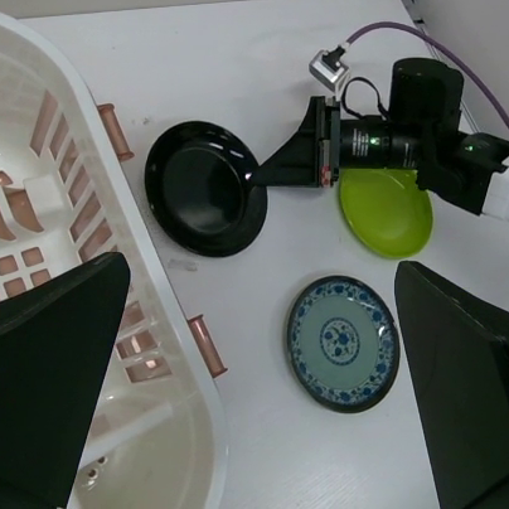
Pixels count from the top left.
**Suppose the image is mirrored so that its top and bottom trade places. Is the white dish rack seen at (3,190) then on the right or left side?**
left

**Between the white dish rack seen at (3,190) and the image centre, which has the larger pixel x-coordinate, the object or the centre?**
the centre

